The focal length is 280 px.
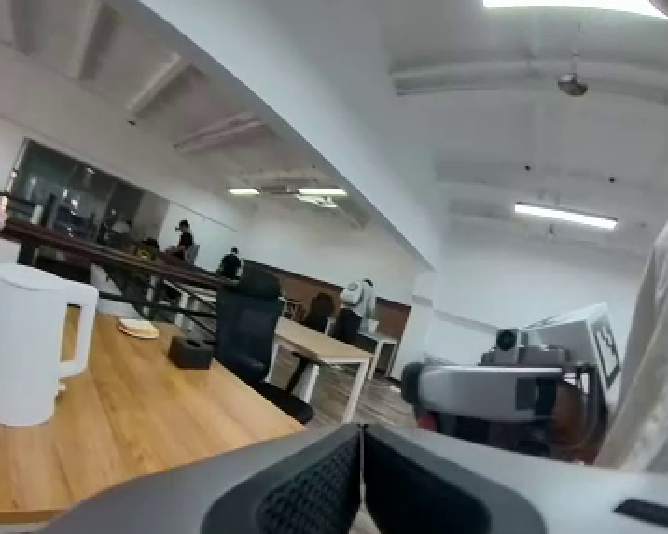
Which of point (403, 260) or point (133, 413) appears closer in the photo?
point (133, 413)

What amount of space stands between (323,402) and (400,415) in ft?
3.301

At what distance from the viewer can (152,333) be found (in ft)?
3.238

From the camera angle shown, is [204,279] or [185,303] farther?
[185,303]

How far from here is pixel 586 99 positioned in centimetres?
179.1

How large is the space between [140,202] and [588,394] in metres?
6.979

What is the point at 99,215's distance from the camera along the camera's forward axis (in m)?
4.888

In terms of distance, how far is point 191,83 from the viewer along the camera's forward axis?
377.6 cm

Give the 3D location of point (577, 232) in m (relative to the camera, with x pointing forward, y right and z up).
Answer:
(3.335, 3.587, 0.580)

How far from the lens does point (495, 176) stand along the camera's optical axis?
3.481m

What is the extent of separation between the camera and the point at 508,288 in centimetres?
384.5

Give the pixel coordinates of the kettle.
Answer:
(32, 348)

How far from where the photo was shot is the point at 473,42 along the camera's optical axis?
1.983 metres

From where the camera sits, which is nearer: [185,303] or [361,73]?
[361,73]

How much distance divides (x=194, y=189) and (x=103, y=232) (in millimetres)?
2159

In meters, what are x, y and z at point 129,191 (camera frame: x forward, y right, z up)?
(5.232, -4.315, 1.648)

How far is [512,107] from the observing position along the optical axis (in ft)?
7.688

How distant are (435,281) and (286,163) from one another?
3.584m
